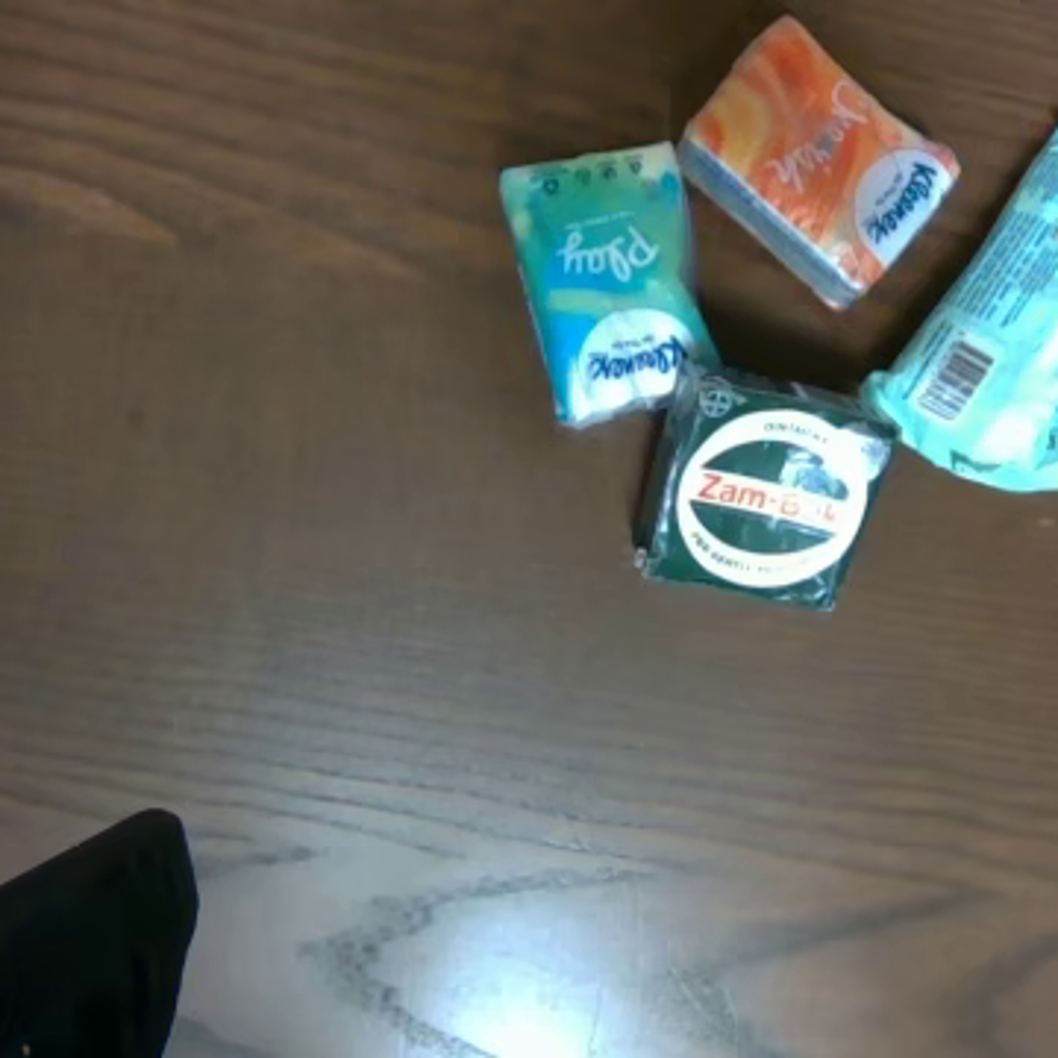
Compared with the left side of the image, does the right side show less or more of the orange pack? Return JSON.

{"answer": "more"}

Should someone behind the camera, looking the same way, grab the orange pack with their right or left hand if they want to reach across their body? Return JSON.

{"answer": "left"}

